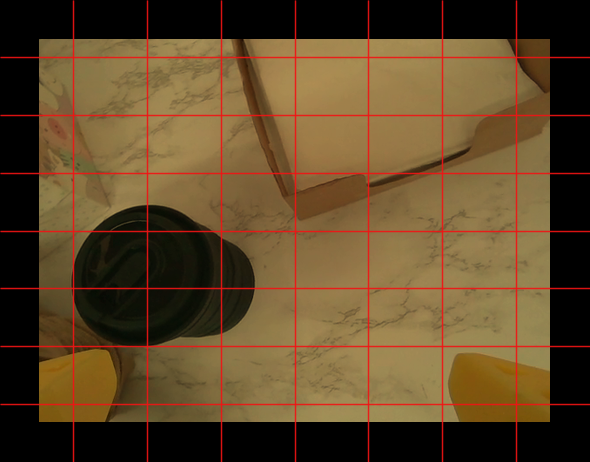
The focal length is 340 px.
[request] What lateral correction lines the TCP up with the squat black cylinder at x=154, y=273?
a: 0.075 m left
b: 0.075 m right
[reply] a
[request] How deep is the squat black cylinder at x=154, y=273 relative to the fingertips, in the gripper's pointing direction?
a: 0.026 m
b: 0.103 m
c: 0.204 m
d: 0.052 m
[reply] b
